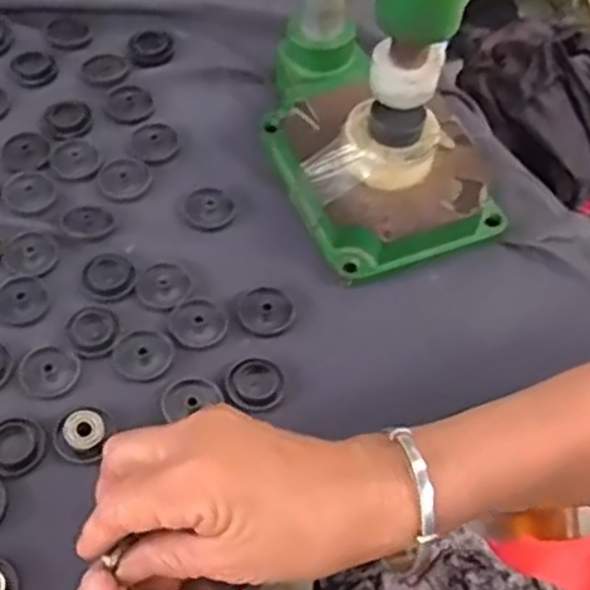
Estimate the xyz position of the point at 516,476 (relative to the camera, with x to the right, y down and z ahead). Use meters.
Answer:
(0.091, 0.076, 0.335)

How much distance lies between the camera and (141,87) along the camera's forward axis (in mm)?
594

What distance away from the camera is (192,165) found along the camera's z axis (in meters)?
0.560

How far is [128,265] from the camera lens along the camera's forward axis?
0.505m

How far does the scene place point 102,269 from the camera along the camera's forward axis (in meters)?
0.502

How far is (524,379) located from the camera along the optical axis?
20.10 inches

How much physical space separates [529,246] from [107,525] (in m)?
0.334

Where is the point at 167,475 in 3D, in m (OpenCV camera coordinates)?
(-0.048, 0.068, 0.300)

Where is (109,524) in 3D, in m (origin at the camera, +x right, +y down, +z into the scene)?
(-0.073, 0.091, 0.312)

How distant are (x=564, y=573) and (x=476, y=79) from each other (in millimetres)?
590

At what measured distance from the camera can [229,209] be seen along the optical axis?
1.758 feet

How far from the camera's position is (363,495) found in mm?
321

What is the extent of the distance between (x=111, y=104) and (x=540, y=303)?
12.51 inches

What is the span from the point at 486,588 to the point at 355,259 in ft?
0.708

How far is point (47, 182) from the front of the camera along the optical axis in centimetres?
54.2

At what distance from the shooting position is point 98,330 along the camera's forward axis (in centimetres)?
48.2

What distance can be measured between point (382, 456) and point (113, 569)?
0.124 meters
